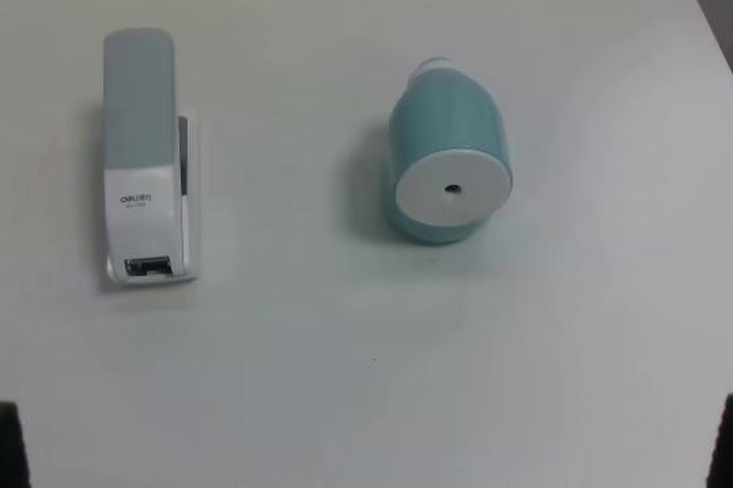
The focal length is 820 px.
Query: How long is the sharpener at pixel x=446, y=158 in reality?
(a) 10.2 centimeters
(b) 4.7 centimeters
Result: a
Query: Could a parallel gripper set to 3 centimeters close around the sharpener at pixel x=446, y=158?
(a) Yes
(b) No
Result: b
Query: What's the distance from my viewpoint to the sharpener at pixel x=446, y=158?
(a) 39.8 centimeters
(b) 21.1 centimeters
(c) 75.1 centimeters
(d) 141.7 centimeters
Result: a
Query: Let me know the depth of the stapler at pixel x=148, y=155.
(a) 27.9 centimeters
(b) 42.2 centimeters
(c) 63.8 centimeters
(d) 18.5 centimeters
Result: b
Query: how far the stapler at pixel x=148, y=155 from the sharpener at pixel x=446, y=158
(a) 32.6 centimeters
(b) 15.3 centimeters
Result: b
